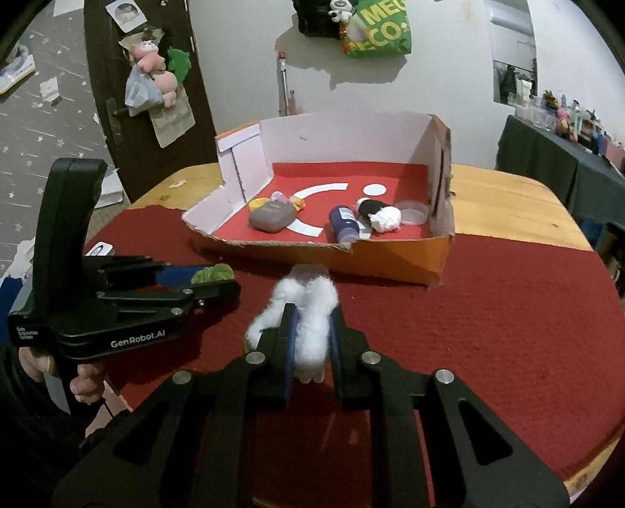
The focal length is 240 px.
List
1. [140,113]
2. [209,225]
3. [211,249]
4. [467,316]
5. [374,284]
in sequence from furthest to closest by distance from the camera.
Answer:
[140,113], [209,225], [211,249], [374,284], [467,316]

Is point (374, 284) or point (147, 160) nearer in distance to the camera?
point (374, 284)

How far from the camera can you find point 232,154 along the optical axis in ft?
1.042

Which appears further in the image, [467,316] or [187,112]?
[187,112]

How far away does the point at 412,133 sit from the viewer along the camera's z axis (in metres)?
0.288

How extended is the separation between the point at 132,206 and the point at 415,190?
651 mm

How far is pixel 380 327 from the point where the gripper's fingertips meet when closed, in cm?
7.0

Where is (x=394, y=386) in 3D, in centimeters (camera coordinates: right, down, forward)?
(2.5, 4.2, 6.1)

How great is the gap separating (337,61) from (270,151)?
1.034m

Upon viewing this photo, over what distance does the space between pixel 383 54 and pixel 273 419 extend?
1269mm

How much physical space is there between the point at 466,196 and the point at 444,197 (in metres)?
0.144

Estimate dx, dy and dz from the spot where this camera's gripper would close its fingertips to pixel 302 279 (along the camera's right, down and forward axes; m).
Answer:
(-0.009, -0.010, 0.073)

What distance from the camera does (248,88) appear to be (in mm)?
1233

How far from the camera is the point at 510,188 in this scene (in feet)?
1.006

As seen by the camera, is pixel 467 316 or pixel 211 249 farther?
pixel 211 249

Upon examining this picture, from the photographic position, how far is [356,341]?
0.088 metres

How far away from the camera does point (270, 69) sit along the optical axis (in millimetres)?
1112

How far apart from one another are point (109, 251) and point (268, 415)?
1.262 ft

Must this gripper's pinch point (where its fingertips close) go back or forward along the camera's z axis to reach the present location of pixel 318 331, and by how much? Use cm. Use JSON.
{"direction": "back", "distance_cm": 2.6}

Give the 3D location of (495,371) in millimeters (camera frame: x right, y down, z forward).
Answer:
(132, 88, 118)

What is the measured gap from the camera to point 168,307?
0.393 ft

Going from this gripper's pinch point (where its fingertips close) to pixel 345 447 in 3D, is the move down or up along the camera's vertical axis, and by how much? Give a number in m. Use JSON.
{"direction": "down", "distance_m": 0.082}

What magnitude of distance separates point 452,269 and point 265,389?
20.1 centimetres

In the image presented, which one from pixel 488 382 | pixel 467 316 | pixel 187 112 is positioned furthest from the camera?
pixel 187 112

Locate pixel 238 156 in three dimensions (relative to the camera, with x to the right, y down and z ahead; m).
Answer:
(-0.109, -0.136, 0.329)

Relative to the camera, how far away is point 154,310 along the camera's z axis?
114 mm

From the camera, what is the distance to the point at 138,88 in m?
0.759
